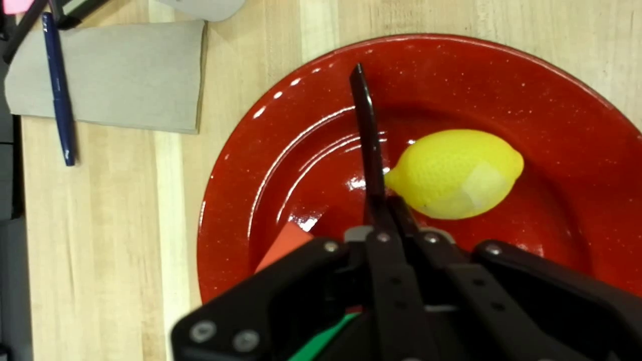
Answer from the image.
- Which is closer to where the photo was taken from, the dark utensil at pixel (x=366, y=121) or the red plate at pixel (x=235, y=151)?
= dark utensil
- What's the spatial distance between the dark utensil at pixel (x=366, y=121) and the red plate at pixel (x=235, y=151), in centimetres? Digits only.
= 9.5
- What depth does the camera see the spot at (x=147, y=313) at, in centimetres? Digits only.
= 29.6
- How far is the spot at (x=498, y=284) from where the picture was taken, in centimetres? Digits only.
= 9.5
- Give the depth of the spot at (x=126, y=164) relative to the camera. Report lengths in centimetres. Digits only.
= 30.6
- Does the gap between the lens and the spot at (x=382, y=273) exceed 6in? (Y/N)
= N.
